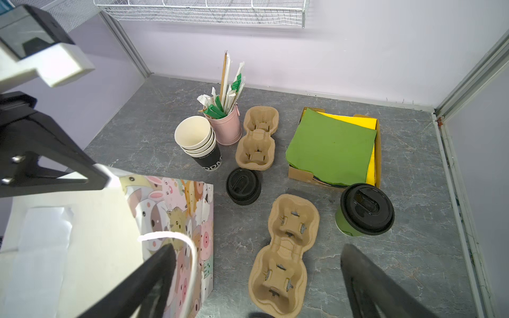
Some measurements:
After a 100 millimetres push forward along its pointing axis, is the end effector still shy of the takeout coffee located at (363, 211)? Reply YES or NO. YES.
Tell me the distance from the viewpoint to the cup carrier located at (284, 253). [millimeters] 367 millimetres.
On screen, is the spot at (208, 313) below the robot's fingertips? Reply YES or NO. YES.
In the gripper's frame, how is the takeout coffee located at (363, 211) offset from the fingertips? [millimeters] 192 millimetres right, then 143 millimetres down, then 178 millimetres forward.
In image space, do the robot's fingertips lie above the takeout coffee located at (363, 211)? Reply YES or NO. NO.
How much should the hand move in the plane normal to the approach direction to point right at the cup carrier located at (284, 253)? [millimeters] 57 millimetres right, then 250 millimetres down.
